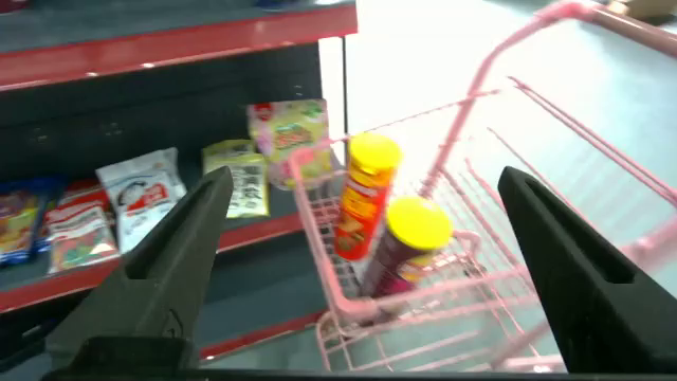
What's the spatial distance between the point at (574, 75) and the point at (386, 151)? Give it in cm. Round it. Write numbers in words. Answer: two hundred forty-one centimetres
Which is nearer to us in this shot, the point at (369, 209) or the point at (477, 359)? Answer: the point at (369, 209)
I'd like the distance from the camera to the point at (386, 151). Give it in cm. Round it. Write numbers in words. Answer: forty-four centimetres
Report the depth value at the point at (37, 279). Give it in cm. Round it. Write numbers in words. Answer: sixty-eight centimetres
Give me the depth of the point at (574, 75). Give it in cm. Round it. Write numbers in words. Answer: two hundred twenty-one centimetres
